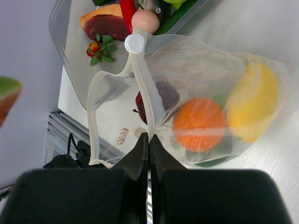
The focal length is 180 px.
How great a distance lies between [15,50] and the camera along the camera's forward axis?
55.1 centimetres

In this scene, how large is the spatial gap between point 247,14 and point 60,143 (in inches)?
27.64

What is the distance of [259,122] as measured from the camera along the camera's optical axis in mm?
260

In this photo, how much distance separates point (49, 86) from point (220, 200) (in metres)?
0.77

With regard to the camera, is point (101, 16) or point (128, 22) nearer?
point (128, 22)

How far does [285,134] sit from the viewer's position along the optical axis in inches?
11.62

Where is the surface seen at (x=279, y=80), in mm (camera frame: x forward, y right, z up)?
(278, 198, 52)

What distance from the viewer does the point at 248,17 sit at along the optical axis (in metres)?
0.31

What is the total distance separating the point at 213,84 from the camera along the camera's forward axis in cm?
29.7

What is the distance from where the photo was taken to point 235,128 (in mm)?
264

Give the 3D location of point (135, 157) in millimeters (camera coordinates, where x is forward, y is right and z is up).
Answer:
(95, -8, -22)

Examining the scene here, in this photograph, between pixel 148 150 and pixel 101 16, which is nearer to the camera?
pixel 148 150

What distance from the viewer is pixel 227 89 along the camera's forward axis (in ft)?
0.93

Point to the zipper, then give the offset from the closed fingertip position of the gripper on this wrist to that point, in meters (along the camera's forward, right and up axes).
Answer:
[142, 79], offset (-0.004, -0.005, 0.047)

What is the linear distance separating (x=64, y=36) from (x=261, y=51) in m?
0.53

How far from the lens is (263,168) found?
1.041 feet

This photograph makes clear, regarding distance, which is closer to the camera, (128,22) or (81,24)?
(128,22)

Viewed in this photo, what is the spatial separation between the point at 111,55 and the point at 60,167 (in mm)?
317
